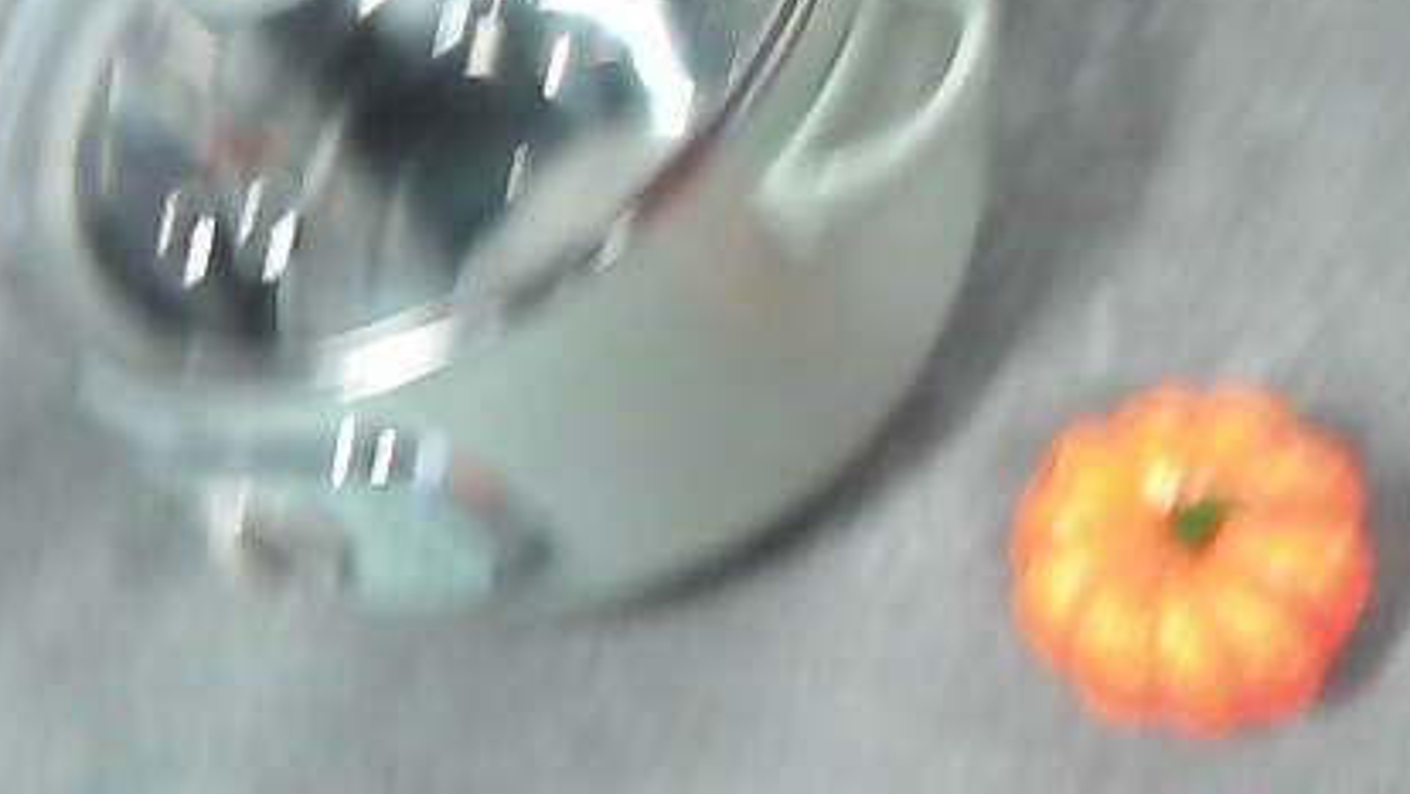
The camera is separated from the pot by 498 millimeters.
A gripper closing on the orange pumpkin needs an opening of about 80 millimeters.
